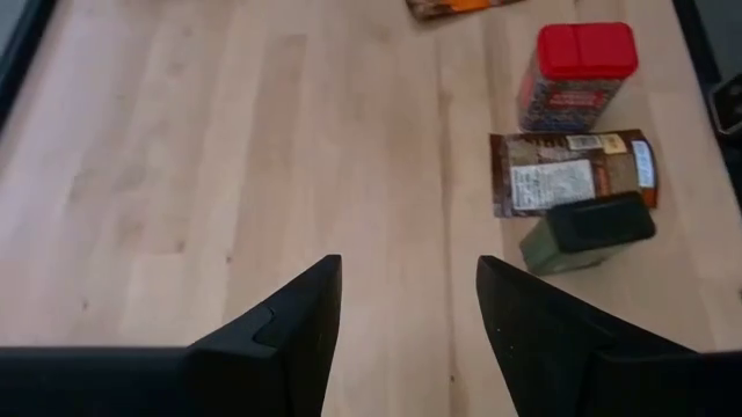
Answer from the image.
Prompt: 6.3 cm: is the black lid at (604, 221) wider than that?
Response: no

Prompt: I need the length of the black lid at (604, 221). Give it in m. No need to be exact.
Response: about 0.06 m

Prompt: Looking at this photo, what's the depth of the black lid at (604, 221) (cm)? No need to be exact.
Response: about 22 cm

